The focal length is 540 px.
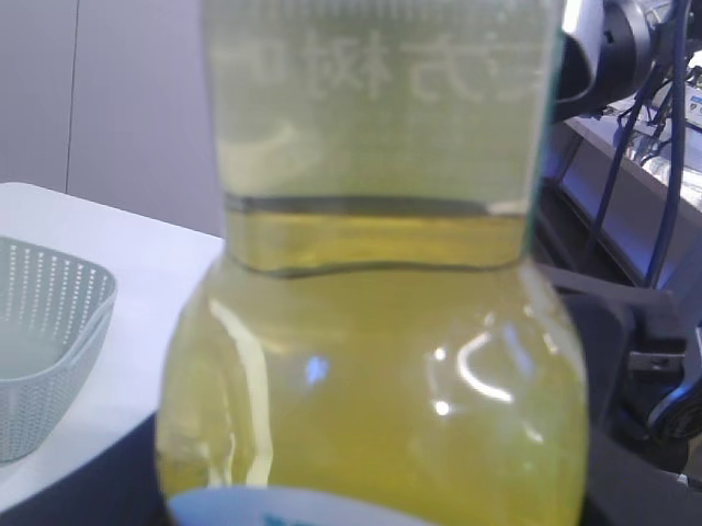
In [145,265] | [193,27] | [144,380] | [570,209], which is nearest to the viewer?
[144,380]

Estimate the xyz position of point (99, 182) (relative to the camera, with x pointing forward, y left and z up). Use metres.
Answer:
(1.196, 0.556, 0.138)

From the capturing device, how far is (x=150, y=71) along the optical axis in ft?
3.580

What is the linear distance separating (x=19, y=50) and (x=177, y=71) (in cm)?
30.0

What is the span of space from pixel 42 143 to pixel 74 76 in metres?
0.169

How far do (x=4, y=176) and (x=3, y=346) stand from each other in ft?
2.937

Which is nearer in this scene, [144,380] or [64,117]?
[144,380]

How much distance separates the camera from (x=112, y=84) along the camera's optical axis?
1100 millimetres

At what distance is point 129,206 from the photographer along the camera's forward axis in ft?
4.023

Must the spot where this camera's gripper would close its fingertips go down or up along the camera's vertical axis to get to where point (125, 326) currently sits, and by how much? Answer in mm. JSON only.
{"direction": "down", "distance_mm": 47}

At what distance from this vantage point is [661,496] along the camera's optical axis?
67 millimetres

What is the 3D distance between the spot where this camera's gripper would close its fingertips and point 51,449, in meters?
0.371

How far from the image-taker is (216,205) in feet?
4.066

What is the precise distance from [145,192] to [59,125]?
0.212 metres

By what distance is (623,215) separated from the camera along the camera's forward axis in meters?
2.649

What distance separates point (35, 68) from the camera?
3.538 ft

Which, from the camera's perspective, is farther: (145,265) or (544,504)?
(145,265)

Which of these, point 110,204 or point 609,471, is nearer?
point 609,471

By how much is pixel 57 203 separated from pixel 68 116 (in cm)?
54.7

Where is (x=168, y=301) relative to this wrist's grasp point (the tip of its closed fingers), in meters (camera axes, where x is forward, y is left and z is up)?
(0.455, 0.198, -0.029)

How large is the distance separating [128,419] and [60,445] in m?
0.051

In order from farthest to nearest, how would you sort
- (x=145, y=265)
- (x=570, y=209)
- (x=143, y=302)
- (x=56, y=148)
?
(x=570, y=209), (x=56, y=148), (x=145, y=265), (x=143, y=302)

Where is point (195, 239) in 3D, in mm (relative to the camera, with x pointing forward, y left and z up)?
(699, 202, 7)

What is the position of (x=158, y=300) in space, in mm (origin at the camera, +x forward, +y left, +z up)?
(573, 205, -59)

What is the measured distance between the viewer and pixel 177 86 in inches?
43.56

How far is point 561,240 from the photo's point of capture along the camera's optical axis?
2.773 meters

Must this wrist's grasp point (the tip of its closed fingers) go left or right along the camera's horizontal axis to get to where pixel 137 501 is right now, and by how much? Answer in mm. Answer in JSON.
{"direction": "left", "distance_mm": 28}
